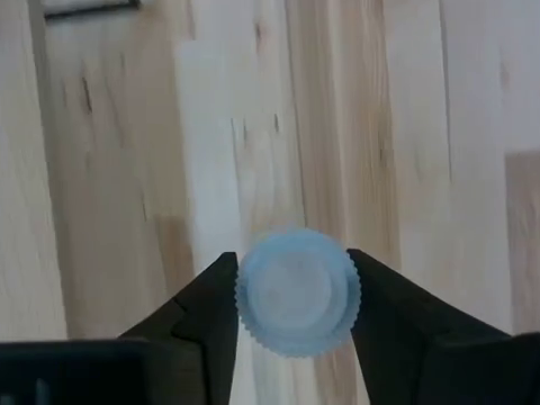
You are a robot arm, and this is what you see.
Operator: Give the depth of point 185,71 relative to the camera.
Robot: 308 millimetres
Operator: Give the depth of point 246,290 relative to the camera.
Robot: 91 millimetres
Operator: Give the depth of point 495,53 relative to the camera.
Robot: 298 millimetres
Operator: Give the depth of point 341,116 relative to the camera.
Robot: 305 millimetres
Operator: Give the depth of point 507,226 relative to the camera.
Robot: 304 millimetres
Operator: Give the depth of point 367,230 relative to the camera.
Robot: 308 millimetres
